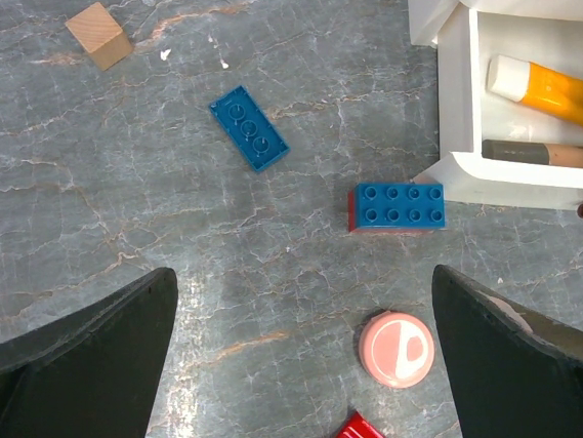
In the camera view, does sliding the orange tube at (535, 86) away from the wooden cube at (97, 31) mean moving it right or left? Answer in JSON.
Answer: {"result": "right"}
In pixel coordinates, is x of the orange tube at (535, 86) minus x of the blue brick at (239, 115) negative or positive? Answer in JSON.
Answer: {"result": "positive"}
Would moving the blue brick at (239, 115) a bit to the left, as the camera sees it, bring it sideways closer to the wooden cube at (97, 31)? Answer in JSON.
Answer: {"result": "yes"}
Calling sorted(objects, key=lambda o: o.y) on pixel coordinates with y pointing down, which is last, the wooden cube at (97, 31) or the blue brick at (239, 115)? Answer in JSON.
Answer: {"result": "the blue brick"}
